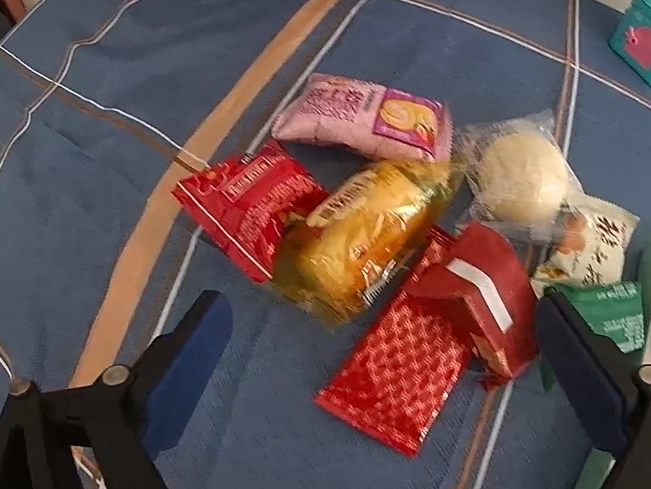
If the pink packet seen at (376, 121) and the round bun were accidentally swapped, on which side of the round bun would the pink packet seen at (376, 121) then be, left or right?
right

Hit the round bun sideways toward the farthest side edge of the frame. Which way is that, left or right?
left

Suppose a sheet of paper hides the photo's left half. Would most of the green packet seen at (612, 310) be hidden?
no

If the pink packet seen at (376, 121) were moved to the other side of the green packet seen at (612, 310), which way would it travel in the picture, right or left?
right

